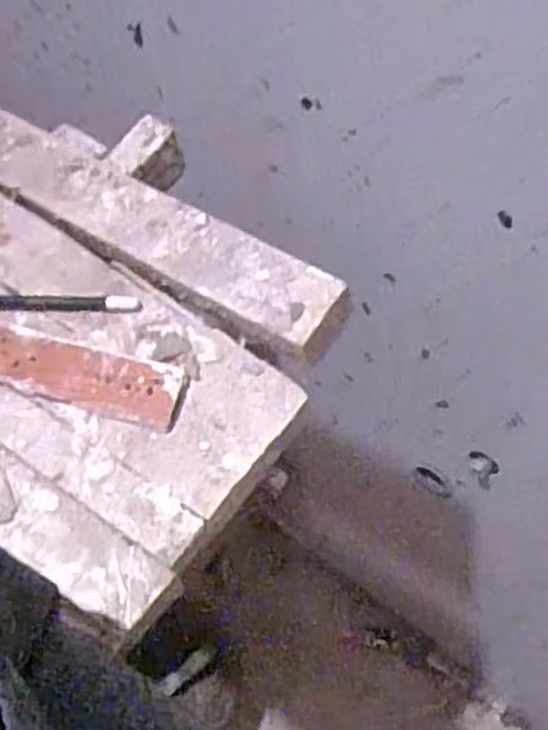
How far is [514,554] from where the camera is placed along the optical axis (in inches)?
41.83

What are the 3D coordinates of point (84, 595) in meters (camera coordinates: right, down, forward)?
(-0.130, 0.158, 0.542)

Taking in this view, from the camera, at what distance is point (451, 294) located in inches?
31.50

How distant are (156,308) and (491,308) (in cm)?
32.4

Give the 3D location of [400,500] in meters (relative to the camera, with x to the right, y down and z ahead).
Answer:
(0.178, 0.192, 1.131)

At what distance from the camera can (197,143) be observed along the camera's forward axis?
2.903 feet

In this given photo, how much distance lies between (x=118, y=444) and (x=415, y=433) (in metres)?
0.490

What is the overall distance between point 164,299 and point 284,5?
253 millimetres

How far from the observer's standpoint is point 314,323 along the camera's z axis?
0.584m

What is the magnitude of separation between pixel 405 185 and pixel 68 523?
0.404 metres

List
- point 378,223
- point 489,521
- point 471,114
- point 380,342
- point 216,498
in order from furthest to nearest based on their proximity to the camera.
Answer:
point 489,521, point 380,342, point 378,223, point 471,114, point 216,498

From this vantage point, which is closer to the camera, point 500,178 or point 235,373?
point 235,373

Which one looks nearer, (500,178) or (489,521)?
(500,178)

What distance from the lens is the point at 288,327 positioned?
587 mm

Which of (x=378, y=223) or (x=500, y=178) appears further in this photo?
(x=378, y=223)

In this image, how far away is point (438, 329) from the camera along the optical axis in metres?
0.839

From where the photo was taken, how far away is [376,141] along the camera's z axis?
0.715 meters

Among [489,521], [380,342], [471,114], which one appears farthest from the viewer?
[489,521]

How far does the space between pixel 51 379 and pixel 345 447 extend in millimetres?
559

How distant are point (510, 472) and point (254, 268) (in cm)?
44.8

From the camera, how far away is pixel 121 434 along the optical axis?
0.579 meters

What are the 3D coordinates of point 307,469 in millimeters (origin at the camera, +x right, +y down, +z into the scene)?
(48, 151, 1161)

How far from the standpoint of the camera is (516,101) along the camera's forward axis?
622 mm
